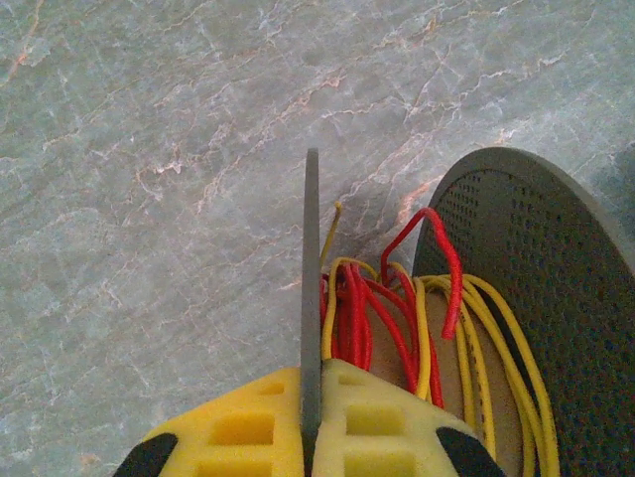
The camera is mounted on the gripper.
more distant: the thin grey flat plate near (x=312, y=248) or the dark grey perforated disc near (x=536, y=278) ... dark grey perforated disc
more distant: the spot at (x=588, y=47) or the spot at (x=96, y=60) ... spot at (x=96, y=60)
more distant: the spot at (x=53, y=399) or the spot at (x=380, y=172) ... spot at (x=53, y=399)
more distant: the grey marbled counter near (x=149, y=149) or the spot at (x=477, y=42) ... grey marbled counter near (x=149, y=149)
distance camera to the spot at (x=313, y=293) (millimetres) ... 75
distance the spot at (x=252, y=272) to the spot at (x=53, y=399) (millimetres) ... 201
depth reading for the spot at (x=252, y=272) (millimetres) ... 277
